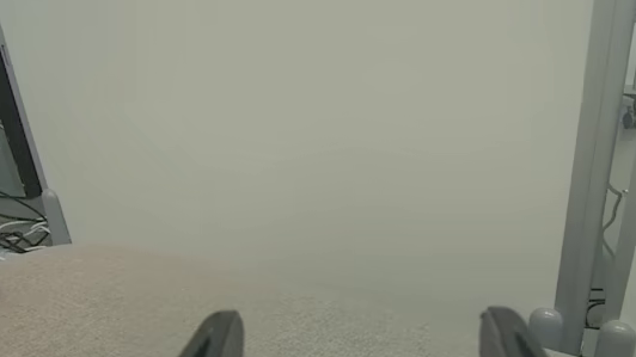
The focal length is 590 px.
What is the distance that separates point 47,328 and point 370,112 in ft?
1.414

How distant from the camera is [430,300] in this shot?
2.459 ft

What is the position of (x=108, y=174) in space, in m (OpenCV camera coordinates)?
(-0.372, -0.003, 1.087)

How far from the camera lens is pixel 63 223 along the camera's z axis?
1.239 m

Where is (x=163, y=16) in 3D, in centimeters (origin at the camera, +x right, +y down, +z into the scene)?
(-21.4, -22.2, 88.0)

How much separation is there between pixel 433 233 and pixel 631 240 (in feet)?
0.737

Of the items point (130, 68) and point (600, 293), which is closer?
point (600, 293)

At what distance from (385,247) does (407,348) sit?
1.242ft

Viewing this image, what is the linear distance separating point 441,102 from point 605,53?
0.565 ft

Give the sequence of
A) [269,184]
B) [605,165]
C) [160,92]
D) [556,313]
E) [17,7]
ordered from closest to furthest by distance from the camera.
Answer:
[605,165] → [556,313] → [269,184] → [160,92] → [17,7]

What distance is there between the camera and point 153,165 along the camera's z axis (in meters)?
1.003

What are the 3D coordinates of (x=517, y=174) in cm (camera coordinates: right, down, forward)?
(21.5, -0.4, 63.4)

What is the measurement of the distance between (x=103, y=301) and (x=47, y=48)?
720 millimetres

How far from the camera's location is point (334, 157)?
77.4 centimetres

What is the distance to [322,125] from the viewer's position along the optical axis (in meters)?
0.771

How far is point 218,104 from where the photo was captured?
2.856 ft

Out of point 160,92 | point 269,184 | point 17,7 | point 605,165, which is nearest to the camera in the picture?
point 605,165

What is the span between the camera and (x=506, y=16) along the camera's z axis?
23.51 inches

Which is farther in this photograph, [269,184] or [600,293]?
[269,184]

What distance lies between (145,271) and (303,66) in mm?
341

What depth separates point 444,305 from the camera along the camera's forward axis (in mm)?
739

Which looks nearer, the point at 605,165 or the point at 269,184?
the point at 605,165

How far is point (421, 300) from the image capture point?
29.91 inches
